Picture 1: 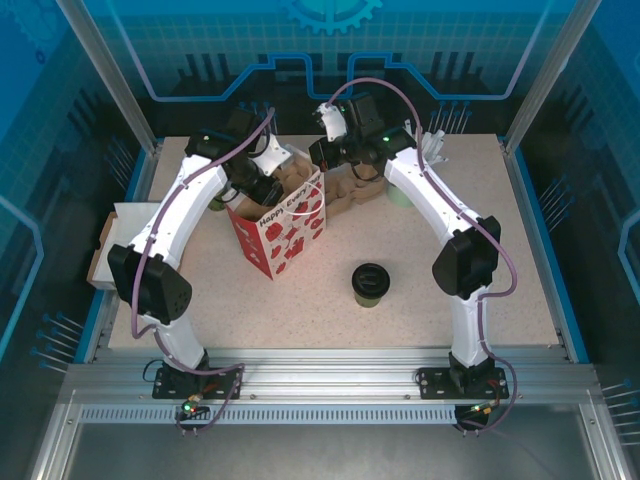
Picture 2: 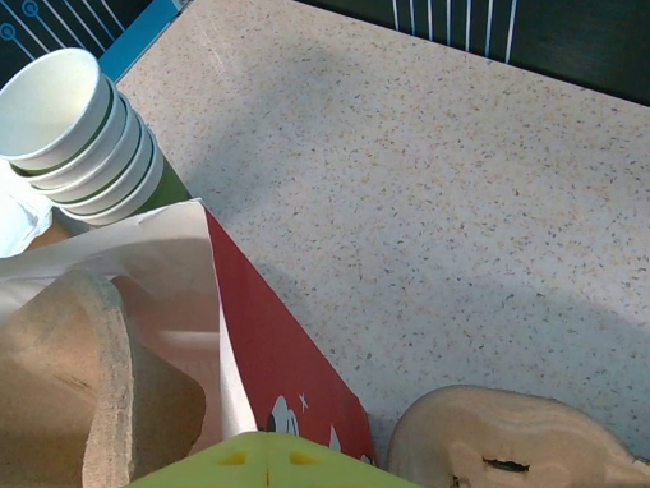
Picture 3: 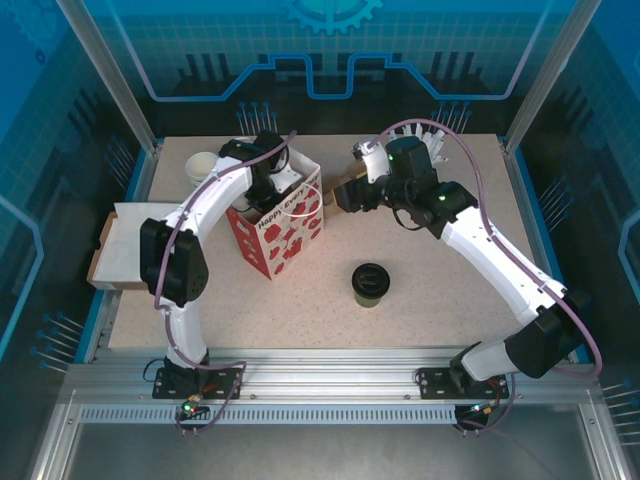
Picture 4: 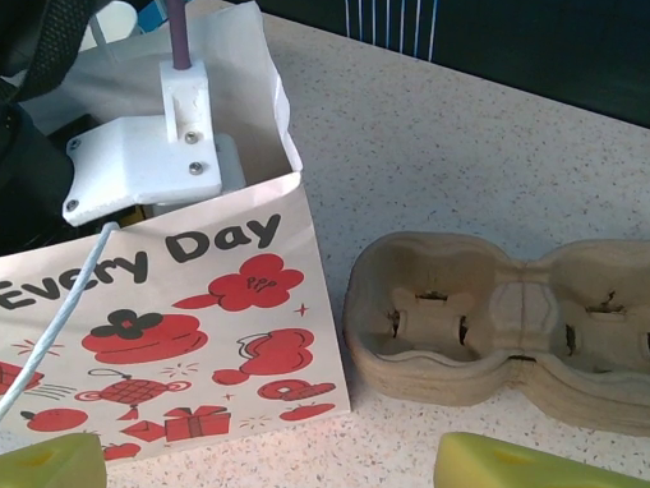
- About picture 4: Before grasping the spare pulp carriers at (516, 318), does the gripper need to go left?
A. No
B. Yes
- A
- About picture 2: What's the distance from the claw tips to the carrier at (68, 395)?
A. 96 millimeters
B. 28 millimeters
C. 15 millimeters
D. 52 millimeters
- A
